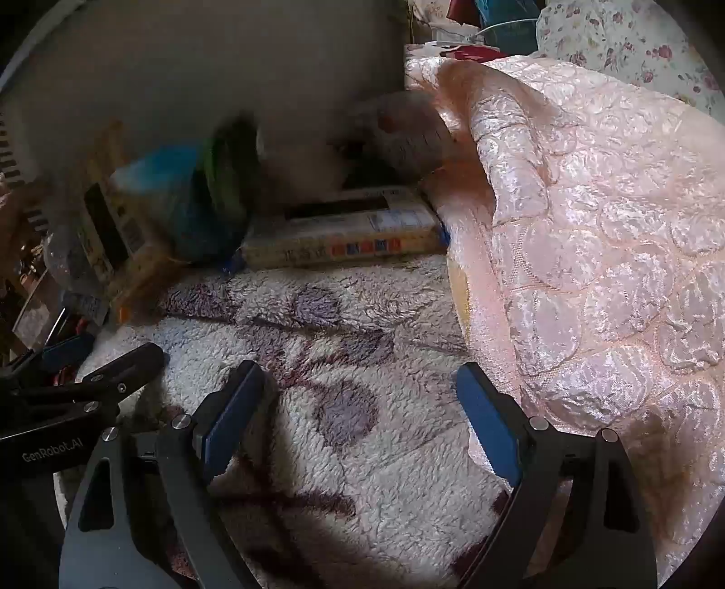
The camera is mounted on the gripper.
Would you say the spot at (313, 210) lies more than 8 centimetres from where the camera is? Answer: yes
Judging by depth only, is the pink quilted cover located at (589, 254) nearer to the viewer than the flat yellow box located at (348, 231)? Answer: yes
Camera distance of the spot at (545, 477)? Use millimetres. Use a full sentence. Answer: Relative to the camera, the spot at (545, 477) sits at a depth of 46 millimetres.
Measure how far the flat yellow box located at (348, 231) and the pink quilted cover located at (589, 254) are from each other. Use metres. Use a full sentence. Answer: The flat yellow box located at (348, 231) and the pink quilted cover located at (589, 254) sit about 0.111 metres from each other.
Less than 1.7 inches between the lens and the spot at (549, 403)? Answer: no
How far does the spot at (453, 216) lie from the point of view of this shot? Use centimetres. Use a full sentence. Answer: Measured from the camera, the spot at (453, 216) is 14.0 centimetres away.
